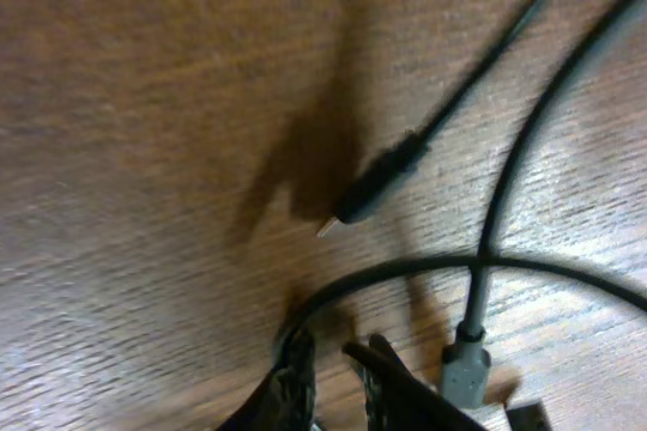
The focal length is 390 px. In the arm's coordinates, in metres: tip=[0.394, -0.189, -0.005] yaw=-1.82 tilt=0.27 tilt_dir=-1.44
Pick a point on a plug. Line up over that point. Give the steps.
Plug: pixel (465, 365)
Going straight down, the gripper lands at: (340, 343)
Gap right in the image: about 0.034 m
Gap up in the image: about -0.012 m
Image right, in the arm's axes = (cos(yaw), sin(yaw)) = (cos(-1.82), sin(-1.82)) = (-0.247, -0.969)
Image up, in the arm's axes = (-sin(yaw), cos(yaw)) = (0.969, -0.247)
Move = gap right * image right + gap up * image up = 0.034 * (-0.247, -0.969) + (-0.012) * (0.969, -0.247) = (-0.020, -0.030) m
Target = tip + move = (0.394, -0.189) + (-0.020, -0.030) = (0.374, -0.219) m
Distance to move = sqrt((-0.020)^2 + (-0.030)^2) = 0.036 m
Lined up to begin with (within 0.02 m)? 0.036 >= 0.02, so no
